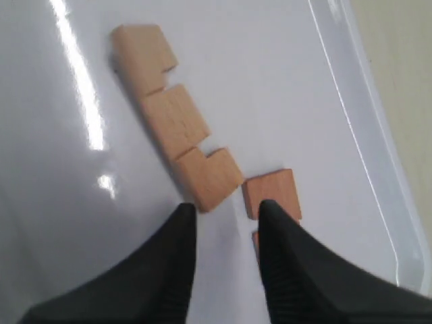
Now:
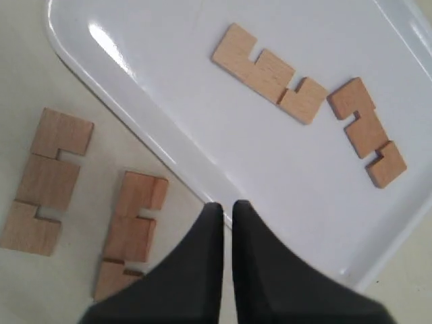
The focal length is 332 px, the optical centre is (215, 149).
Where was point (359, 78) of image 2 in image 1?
[290, 171]
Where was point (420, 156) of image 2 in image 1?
hidden
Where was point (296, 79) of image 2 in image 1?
[210, 145]
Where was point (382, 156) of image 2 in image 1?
hidden
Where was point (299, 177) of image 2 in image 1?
hidden
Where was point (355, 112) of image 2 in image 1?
hidden
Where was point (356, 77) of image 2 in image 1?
[288, 168]
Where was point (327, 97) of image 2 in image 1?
[242, 183]
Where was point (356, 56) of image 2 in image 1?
[295, 144]
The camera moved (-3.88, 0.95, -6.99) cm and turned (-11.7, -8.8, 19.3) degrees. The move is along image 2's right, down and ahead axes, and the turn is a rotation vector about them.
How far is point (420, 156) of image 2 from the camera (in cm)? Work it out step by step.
Match in image 1: hidden, so can't triangulate
Depth by eye ≈ 24.8 cm
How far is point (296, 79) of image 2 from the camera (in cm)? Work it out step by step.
Match in image 1: (210, 145)
Lens distortion: small
With the camera's turn undone = (210, 145) rotated by (11.7, 8.8, -19.3) degrees = (248, 70)
Shift in x = 248 − 296 = -48 px
Pixels from centre = 248 − 215 = 33 px
Depth = (focal length × move right − pixels from centre × move ahead) ÷ shift = (332 × (-3.88) − 33 × (-6.99)) ÷ (-48) = (-1288.16 − (-230.67)) ÷ (-48) = -1057.49 ÷ (-48) = 22.0 cm
